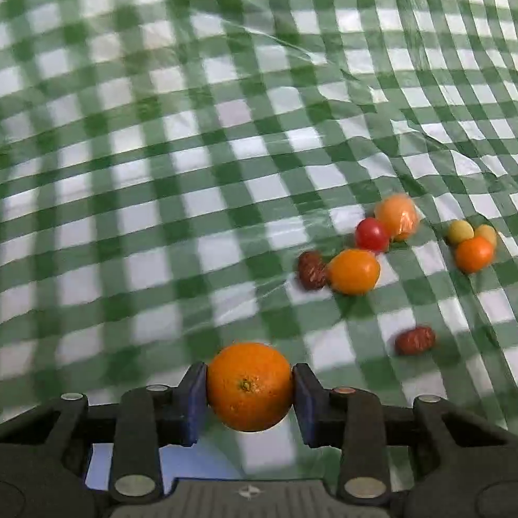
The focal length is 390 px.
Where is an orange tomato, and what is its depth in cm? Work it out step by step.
Pixel: (396, 211)
Opposite edges: (385, 198), (413, 233)
Apparent size = √((413 - 385)² + (233 - 198)²) = 45 px
Real size ≈ 3.9 cm
Distance = focal length · real size / apparent size = 390 · 3.9 / 45 = 33.8 cm
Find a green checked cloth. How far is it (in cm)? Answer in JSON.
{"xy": [101, 138], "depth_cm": 39.4}
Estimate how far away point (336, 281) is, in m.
0.299
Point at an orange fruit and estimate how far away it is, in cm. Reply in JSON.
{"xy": [247, 382], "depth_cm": 13.4}
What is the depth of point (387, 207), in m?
0.323
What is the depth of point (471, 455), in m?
0.063
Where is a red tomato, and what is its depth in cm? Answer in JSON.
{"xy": [370, 235], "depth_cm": 31.4}
